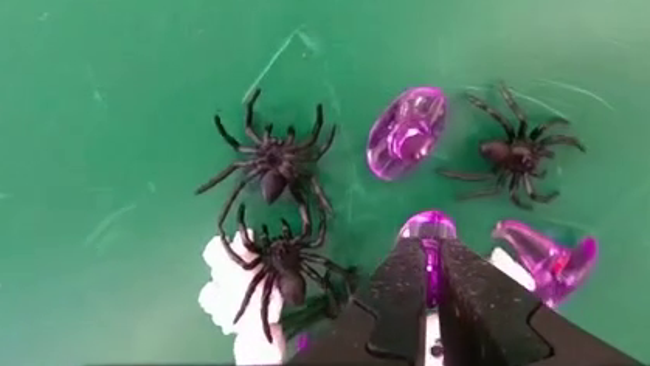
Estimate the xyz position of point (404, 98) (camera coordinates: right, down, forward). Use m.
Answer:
(0.019, -0.020, 0.116)

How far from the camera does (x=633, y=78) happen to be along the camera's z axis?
11.3cm

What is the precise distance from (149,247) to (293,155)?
4.3cm

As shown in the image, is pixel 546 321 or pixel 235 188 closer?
pixel 546 321

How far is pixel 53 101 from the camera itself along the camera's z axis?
0.12 m

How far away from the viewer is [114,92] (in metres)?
0.12

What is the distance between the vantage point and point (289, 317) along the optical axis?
121mm

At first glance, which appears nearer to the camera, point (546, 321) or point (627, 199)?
point (546, 321)

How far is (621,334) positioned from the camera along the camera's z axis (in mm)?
134

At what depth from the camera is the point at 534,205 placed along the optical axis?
0.404 feet

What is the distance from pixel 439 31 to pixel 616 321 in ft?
0.31

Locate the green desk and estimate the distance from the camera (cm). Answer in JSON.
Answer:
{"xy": [70, 28], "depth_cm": 11.5}

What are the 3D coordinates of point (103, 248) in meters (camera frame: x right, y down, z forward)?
(-0.053, 0.016, 0.130)

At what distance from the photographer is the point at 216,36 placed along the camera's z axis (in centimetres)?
11.4

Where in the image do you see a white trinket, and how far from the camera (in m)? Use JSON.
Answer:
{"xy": [230, 307], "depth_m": 0.120}

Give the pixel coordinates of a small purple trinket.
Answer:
(427,233)

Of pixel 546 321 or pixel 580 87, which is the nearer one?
pixel 546 321

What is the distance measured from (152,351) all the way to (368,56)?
0.09 meters

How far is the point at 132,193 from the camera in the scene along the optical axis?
12.5 cm

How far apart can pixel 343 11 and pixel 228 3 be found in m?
0.03
